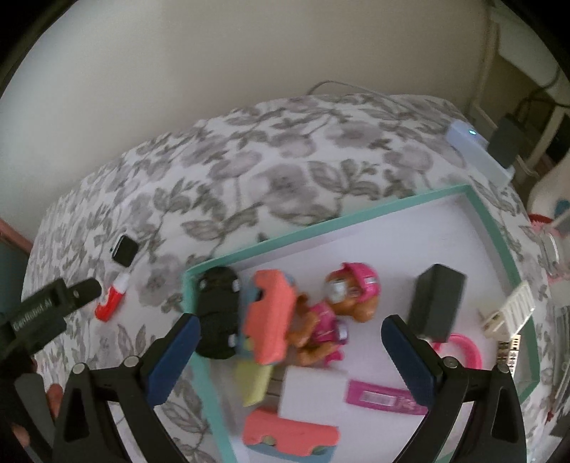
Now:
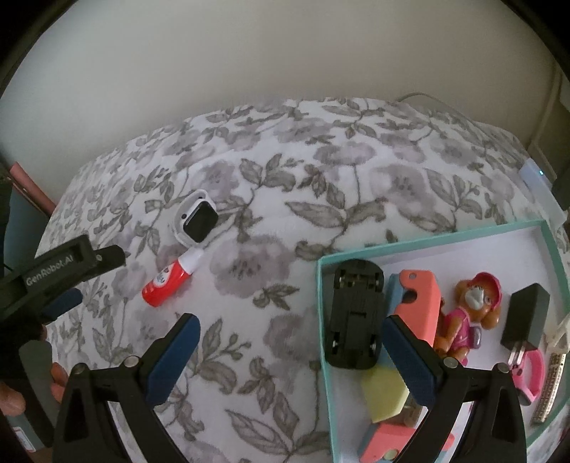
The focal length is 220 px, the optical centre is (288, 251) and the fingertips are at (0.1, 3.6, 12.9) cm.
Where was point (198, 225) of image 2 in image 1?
[128, 252]
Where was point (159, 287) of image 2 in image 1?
[103, 307]
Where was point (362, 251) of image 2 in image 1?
[220, 258]
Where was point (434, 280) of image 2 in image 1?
[281, 277]
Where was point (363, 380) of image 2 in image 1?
[233, 368]
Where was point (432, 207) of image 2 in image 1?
[311, 200]
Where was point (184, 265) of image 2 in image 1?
[117, 287]
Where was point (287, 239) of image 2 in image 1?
[181, 255]
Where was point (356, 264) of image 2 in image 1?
[216, 271]
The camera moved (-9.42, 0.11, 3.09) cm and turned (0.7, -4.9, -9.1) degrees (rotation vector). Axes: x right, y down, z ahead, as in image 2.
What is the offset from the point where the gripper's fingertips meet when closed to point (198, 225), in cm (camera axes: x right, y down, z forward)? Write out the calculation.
Match in image 1: (128, 252)
Lens distortion: too large to triangulate
Depth ≈ 19.7 cm
Right of the camera ≈ -8.6 cm
Down from the camera ≈ -2.4 cm
Offset = (right, down, depth) - fingertips = (-8.6, -2.4, 19.7) - (0.1, 3.6, 12.9) = (-8.7, -6.0, 6.8) cm
Between the fingers? no
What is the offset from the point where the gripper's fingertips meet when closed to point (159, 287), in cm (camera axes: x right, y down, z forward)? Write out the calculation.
Match in image 1: (103, 307)
Lens distortion: too large to triangulate
Depth ≈ 17.4 cm
Right of the camera ≈ -11.9 cm
Down from the camera ≈ 3.3 cm
Offset = (right, down, depth) - fingertips = (-11.9, 3.3, 17.4) - (0.1, 3.6, 12.9) = (-12.0, -0.3, 4.5) cm
Between the fingers? no
